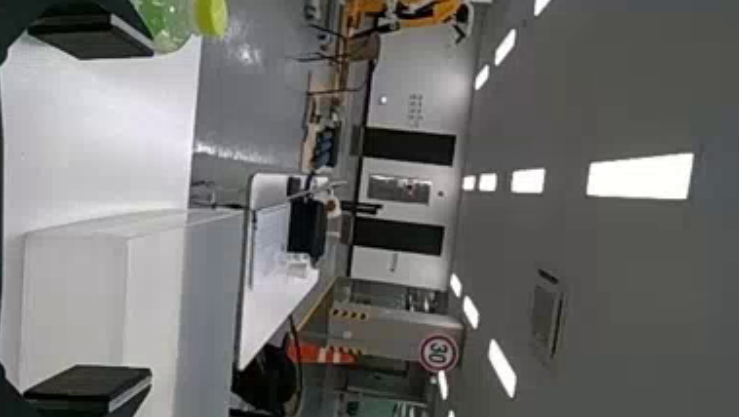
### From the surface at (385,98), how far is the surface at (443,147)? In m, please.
1.46 m

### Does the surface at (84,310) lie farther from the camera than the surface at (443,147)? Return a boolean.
false

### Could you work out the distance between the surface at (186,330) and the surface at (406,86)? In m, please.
7.82 m

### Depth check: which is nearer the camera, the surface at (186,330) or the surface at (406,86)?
the surface at (186,330)

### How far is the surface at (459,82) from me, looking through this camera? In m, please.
8.16 m

